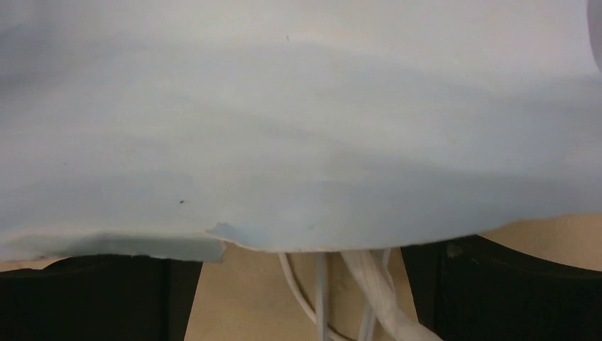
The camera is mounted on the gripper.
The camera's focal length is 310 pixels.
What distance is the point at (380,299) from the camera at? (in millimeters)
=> Roughly 176 millimeters
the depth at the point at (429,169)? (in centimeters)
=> Roughly 16.7 centimeters
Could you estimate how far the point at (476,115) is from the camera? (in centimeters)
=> Roughly 16.5 centimeters
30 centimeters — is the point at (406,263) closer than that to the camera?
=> Yes
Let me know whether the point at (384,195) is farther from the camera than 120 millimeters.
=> Yes
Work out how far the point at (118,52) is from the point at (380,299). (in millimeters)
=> Roughly 217 millimeters
